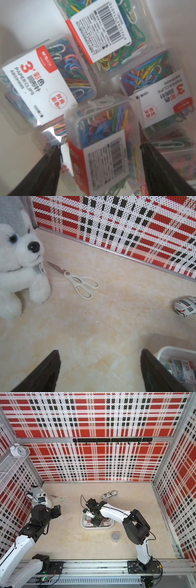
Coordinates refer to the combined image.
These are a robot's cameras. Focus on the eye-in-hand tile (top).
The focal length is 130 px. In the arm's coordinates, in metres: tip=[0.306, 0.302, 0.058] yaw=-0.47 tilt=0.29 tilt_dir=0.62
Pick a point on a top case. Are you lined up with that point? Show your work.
Top case: pixel (104, 127)
Where the gripper would land: (101, 156)
Offset right in the image ≈ 0.002 m
Offset up in the image ≈ 0.022 m
Image right, in the arm's axes = (cos(yaw), sin(yaw)) = (cos(-0.47), sin(-0.47)) = (0.892, -0.453)
Image up, in the arm's axes = (-sin(yaw), cos(yaw)) = (0.453, 0.892)
Move = offset right × image right + offset up × image up = 0.002 × (0.892, -0.453) + 0.022 × (0.453, 0.892) = (0.012, 0.019) m
New position = tip + move = (0.306, 0.302) + (0.012, 0.019) = (0.318, 0.321) m
Distance to move = √(0.012² + 0.019²) = 0.022 m
Lined up (within 0.02 m)? 0.022 ≥ 0.02, so no
